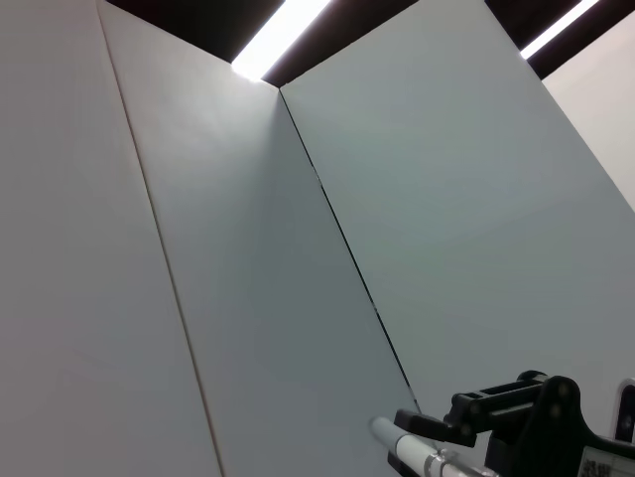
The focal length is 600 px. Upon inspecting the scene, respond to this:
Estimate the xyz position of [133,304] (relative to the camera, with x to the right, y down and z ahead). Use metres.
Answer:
(-0.175, 0.063, 0.598)

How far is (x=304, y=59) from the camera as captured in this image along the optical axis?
3389 mm

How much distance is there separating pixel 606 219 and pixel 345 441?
46.9 cm

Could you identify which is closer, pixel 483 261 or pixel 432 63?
pixel 483 261

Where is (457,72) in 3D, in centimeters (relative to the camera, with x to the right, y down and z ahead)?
(24.2, -27.9, 100.5)

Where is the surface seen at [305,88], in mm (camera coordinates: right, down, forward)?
(-11, -288, 1147)

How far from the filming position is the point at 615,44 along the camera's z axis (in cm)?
237.6

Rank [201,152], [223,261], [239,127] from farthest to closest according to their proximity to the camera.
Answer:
[239,127]
[201,152]
[223,261]

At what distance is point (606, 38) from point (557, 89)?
10.37 inches

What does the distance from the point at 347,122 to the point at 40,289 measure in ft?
2.220

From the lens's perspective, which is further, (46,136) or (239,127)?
(239,127)

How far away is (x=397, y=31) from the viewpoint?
1.084 m

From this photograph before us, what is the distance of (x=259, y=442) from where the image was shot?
0.624 meters

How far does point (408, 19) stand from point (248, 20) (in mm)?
2227

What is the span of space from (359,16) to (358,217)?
2463 millimetres

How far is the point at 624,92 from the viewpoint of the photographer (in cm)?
230.9

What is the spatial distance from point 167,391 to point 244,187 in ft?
1.233

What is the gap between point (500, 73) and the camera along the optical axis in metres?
0.971

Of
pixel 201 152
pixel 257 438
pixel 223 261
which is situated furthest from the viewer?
pixel 201 152

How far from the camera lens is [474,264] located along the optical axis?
35.51 inches

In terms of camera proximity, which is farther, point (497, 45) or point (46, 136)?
point (497, 45)

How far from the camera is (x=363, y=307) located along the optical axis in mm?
936

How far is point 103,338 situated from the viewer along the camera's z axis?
1.805 feet
